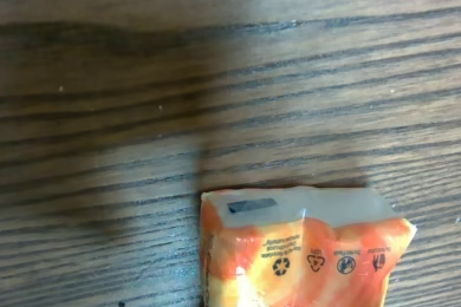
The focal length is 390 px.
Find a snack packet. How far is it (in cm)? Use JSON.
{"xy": [305, 245], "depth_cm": 8.9}
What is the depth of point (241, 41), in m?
0.09
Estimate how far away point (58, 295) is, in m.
0.12
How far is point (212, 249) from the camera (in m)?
0.09
